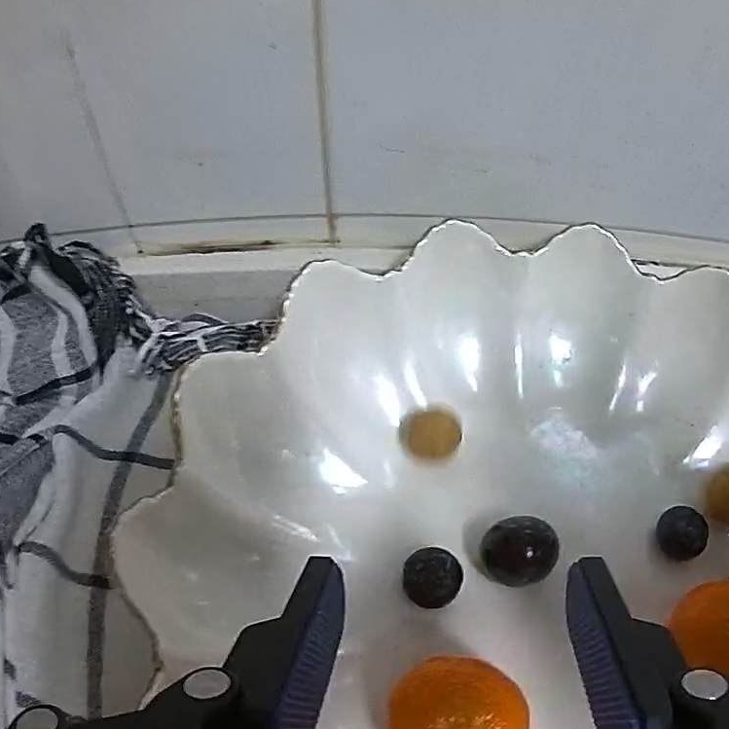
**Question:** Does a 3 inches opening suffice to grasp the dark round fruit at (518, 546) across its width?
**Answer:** yes

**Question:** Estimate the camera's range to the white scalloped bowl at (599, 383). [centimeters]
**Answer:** 26.4 centimeters

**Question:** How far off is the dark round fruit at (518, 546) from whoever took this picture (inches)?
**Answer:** 8.1 inches

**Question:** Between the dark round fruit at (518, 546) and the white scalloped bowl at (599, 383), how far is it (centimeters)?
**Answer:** 9.5 centimeters

